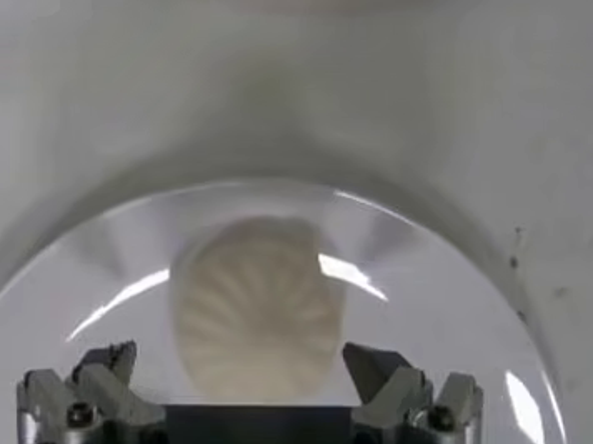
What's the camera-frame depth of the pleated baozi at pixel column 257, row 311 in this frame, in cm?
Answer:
Its depth is about 27.2cm.
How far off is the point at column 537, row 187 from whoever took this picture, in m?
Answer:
Roughly 0.314m.
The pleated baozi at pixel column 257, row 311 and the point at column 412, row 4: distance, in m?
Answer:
Approximately 0.180m.
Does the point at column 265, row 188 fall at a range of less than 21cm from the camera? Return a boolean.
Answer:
false
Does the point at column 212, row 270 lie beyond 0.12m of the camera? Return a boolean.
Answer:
true
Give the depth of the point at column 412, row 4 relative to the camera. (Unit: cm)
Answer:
Estimated at 29.8cm.
